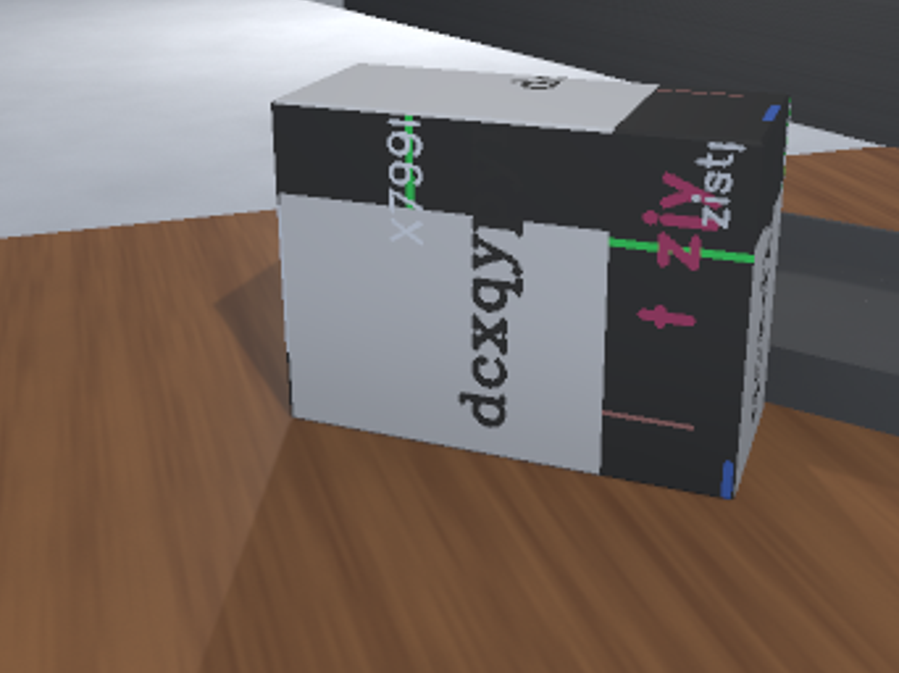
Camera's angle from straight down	66°
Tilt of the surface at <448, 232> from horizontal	90°
